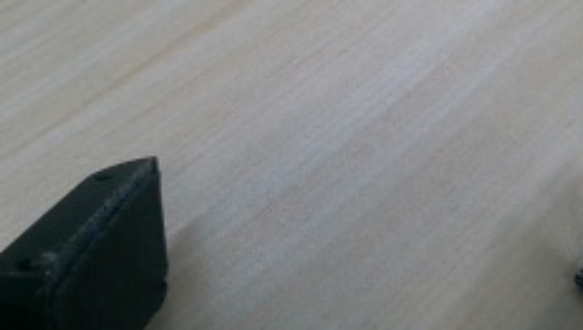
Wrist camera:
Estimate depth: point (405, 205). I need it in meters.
0.110 m or so.

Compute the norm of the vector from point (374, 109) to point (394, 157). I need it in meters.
~0.013 m

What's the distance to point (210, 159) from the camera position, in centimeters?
Roughly 11.7 cm.

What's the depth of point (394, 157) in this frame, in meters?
The camera is 0.115 m from point (394, 157).

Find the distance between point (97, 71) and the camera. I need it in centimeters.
Estimated at 13.0 cm.

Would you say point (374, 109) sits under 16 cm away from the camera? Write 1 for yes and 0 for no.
1

